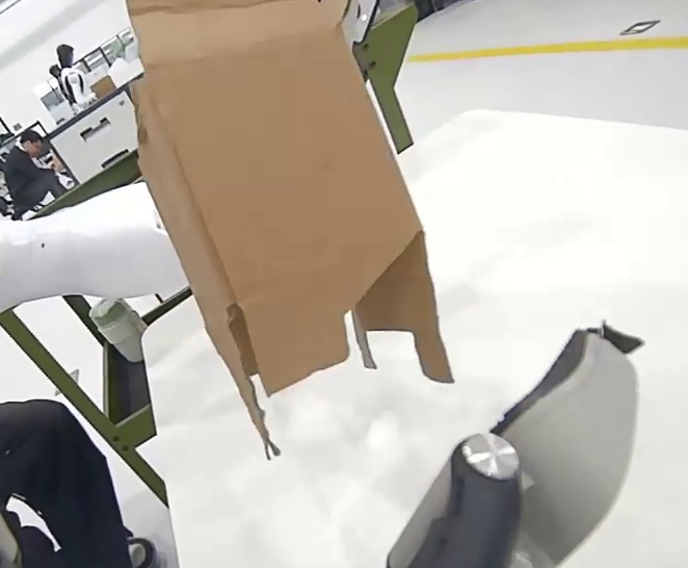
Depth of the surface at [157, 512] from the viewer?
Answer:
113.3 cm
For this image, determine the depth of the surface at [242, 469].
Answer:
42.1 cm
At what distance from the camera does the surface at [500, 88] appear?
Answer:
261.9 cm
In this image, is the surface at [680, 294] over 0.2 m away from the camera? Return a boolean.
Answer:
true
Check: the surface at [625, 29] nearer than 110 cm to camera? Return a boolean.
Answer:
false
